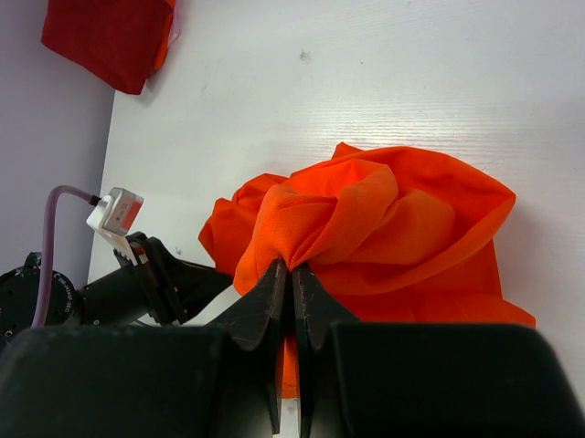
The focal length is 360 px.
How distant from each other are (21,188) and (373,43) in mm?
670

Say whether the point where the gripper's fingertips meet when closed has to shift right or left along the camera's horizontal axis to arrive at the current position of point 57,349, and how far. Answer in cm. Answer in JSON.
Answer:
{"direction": "left", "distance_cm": 2.1}

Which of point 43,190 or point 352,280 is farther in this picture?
point 43,190

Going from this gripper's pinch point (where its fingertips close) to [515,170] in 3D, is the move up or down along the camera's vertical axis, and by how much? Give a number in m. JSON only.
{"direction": "up", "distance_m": 0.064}

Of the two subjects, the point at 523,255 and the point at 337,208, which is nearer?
the point at 337,208

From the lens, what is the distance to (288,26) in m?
0.494

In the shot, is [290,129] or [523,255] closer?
[523,255]

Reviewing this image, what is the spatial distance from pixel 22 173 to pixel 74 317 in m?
0.508

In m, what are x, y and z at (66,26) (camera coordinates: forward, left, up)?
(0.590, 0.370, 0.317)

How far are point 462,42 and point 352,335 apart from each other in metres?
0.410

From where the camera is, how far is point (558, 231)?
0.303 m

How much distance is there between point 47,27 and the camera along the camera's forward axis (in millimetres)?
600

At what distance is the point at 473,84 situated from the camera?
35.2 cm

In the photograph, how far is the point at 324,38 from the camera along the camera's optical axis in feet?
1.505

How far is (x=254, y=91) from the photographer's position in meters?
0.520

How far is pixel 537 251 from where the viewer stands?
0.310 metres

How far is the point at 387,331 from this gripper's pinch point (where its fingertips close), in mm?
115

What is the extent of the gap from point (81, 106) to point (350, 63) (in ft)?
1.925

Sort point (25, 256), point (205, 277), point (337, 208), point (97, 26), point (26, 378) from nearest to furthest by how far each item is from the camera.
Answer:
point (26, 378)
point (337, 208)
point (205, 277)
point (97, 26)
point (25, 256)

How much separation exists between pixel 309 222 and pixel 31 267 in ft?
0.824

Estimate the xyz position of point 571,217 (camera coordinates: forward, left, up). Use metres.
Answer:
(0.298, -0.237, 0.000)

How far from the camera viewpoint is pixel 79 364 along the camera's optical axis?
1.25 inches

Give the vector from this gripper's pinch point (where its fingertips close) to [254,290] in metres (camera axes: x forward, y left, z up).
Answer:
(-0.043, 0.010, -0.001)

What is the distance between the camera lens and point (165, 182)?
2.049 ft

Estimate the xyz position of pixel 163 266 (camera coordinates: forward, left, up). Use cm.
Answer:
(37.2, 13.1, -5.1)

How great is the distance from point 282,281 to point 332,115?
0.360 m

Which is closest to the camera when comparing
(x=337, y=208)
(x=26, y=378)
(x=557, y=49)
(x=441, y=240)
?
(x=26, y=378)
